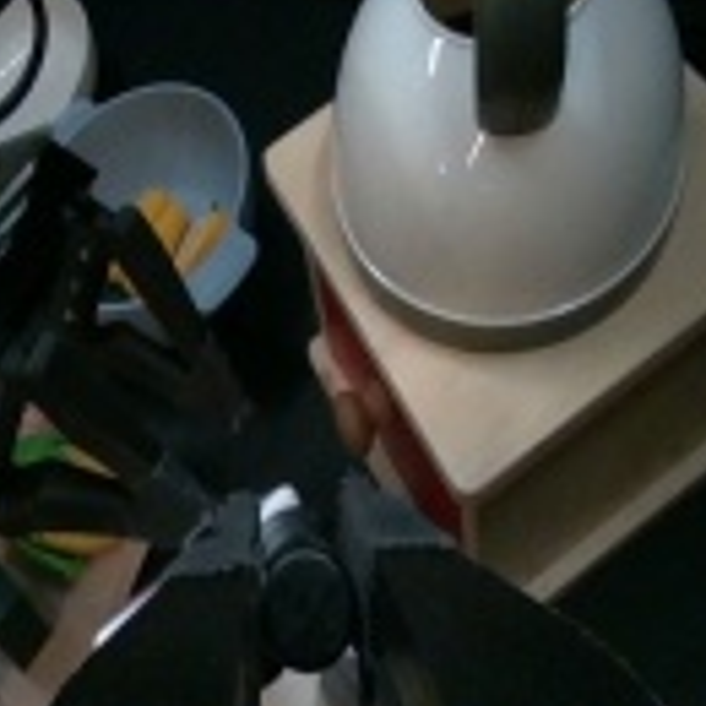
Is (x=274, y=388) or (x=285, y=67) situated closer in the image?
(x=274, y=388)

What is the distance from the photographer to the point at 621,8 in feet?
0.89

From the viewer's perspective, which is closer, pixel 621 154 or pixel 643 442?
pixel 621 154

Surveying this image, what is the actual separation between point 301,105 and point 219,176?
3.36 inches

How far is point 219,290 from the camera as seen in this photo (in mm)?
401

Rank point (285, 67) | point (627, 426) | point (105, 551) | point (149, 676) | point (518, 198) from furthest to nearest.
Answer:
point (285, 67) → point (105, 551) → point (627, 426) → point (518, 198) → point (149, 676)

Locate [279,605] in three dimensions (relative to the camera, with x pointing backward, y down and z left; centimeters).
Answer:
(-11.2, 2.5, 1.0)

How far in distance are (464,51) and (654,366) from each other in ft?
0.33

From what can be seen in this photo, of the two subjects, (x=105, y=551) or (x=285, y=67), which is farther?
(x=285, y=67)

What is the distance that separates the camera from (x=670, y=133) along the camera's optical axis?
0.931 feet

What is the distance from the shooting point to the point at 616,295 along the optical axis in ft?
0.94

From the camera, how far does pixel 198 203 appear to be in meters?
0.48

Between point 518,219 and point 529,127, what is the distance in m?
0.02

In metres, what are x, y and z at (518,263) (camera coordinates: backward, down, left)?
(-0.273, -0.020, -0.051)

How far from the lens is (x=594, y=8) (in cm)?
26.6

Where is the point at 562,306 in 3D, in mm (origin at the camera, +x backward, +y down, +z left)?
(-281, -11, -66)

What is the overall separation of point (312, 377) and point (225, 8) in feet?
0.81

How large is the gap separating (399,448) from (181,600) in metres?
0.25

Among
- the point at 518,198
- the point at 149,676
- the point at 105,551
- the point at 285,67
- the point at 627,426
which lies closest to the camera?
the point at 149,676

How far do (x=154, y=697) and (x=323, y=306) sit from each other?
12.12 inches

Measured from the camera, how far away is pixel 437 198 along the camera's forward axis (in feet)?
0.90

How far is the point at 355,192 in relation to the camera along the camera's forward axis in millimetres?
299

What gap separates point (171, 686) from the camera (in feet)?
0.28
